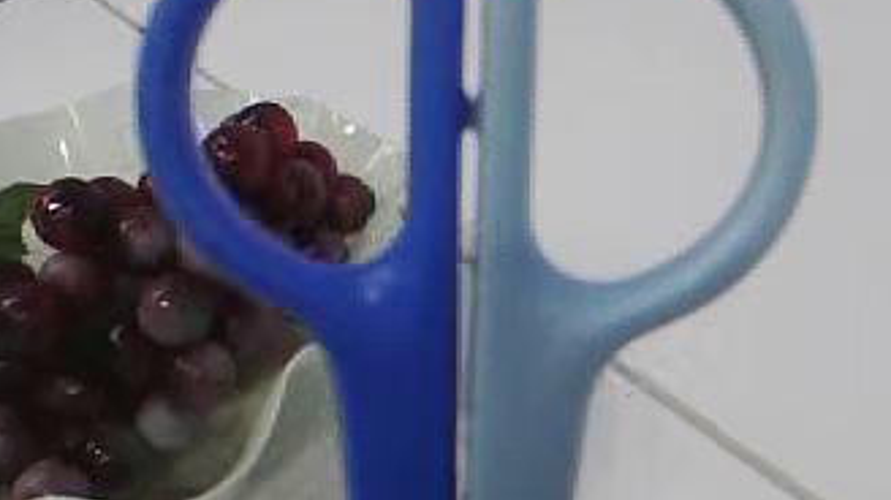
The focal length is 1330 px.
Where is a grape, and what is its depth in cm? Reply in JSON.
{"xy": [175, 308], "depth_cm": 32.7}
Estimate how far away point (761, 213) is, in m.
0.107
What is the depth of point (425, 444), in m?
0.106
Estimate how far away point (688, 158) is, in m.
0.486
